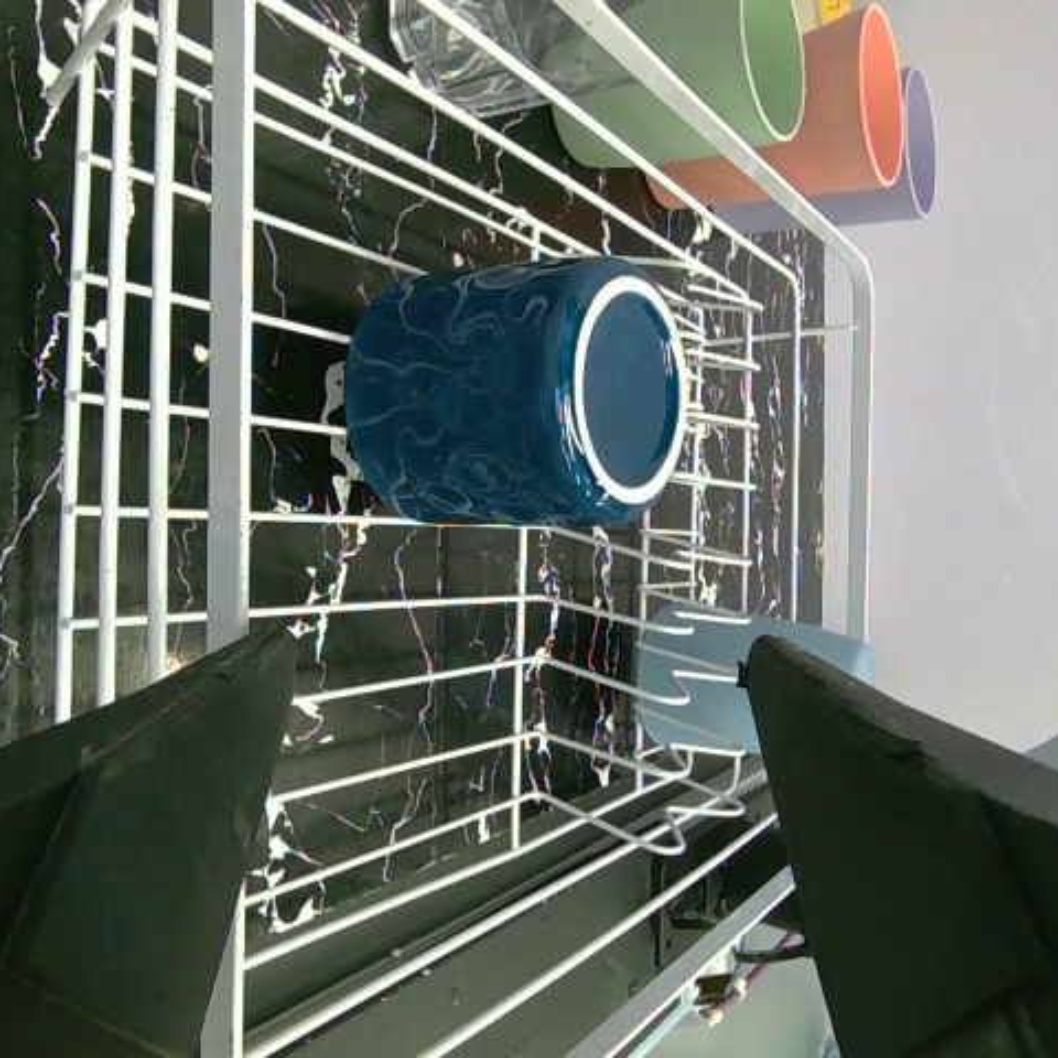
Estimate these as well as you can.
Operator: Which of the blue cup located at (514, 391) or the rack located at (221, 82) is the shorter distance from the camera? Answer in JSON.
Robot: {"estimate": "rack"}
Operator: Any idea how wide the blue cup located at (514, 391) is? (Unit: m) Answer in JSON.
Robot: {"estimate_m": 0.081}
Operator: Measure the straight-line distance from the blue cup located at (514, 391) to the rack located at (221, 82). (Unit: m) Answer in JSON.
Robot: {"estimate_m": 0.118}
